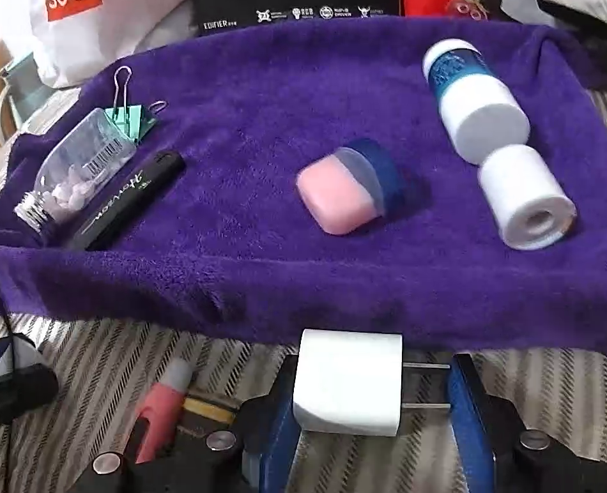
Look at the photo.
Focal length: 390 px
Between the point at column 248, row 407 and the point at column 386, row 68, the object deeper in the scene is the point at column 386, row 68.
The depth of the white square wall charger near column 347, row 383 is 98 mm.
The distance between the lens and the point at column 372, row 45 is 234 mm.
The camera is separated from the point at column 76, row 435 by 128 mm.
